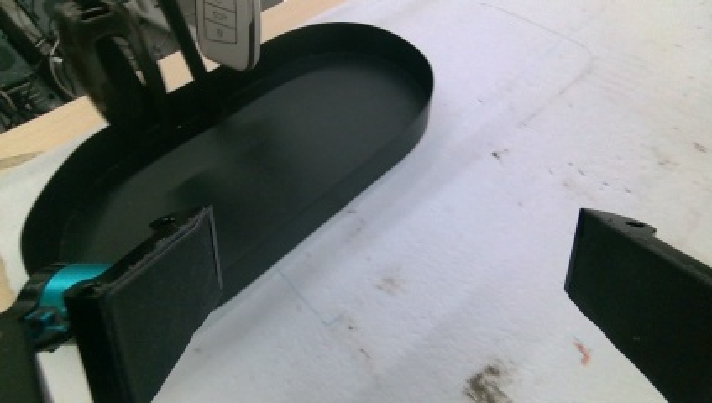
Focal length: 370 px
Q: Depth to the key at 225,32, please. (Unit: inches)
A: 8.7 inches
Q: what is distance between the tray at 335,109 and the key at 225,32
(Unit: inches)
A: 4.0 inches
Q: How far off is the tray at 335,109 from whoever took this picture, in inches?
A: 11.7 inches
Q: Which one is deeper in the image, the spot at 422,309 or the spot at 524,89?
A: the spot at 524,89
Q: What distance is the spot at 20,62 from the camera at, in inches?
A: 43.1 inches
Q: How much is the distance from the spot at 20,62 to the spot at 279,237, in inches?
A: 54.4 inches
